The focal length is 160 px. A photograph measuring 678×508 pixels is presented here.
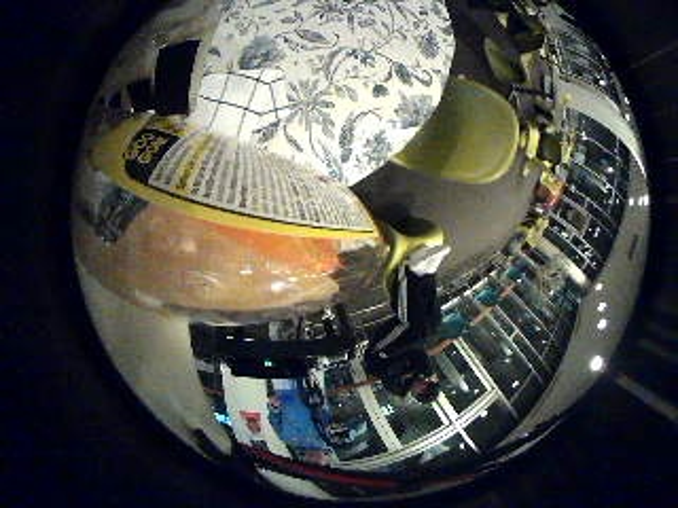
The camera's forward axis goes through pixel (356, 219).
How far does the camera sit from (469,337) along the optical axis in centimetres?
236.0

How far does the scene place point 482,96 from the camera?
1.391 ft

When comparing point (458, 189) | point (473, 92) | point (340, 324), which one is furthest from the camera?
point (458, 189)

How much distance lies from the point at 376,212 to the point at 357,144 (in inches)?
43.70

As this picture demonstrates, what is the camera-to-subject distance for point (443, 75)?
0.965 feet

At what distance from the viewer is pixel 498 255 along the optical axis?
3422mm

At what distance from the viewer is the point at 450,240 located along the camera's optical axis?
2096mm

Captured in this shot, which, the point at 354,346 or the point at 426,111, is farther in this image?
the point at 354,346

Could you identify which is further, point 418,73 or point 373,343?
point 373,343

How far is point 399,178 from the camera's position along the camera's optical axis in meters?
1.331

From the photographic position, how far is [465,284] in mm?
3074

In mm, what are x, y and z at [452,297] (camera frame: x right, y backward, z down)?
(1997, -2906, 1871)

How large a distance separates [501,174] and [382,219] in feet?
3.494

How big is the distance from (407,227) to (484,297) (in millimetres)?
3141

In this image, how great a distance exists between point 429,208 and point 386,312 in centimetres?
204.9

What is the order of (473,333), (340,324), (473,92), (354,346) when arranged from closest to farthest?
(473,92), (354,346), (340,324), (473,333)

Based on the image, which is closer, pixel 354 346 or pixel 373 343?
pixel 354 346

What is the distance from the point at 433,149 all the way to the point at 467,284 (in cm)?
386.0

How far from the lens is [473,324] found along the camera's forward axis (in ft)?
8.205

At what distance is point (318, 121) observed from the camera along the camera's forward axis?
0.903 ft

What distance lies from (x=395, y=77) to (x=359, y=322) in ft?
9.450

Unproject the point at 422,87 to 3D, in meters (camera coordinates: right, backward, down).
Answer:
(0.146, -0.299, -0.291)

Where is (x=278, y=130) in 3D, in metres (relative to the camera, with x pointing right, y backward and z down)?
(-0.153, -0.257, -0.152)
